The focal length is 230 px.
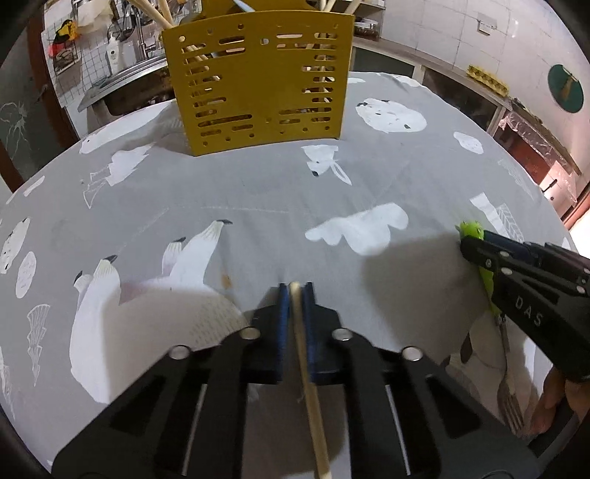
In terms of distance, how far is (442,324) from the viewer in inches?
4.44

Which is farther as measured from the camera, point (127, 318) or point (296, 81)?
point (296, 81)

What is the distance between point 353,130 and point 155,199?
0.21 meters

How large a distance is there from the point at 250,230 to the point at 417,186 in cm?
14.6

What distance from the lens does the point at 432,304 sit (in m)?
0.12

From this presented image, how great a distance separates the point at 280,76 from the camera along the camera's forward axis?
0.15 m

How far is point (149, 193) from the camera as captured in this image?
0.17 metres

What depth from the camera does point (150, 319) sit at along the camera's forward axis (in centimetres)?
11.2

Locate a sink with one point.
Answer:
[122,88]

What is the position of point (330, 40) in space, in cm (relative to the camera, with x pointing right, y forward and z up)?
(2.9, 13.2, 15.6)

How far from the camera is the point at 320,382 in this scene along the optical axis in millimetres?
65

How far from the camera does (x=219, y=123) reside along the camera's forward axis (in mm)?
179

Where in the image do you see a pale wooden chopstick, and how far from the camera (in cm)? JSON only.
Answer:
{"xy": [312, 405], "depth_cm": 8.8}

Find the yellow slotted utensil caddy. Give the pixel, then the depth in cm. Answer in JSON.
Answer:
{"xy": [258, 81], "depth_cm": 15.4}

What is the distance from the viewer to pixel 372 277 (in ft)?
0.43

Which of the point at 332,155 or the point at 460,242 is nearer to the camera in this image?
the point at 460,242

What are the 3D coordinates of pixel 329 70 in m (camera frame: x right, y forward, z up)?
(0.029, 0.158, 0.141)

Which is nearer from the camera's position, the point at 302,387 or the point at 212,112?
the point at 302,387

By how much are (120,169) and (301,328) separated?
9.51 inches

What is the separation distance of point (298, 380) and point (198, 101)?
0.21 meters
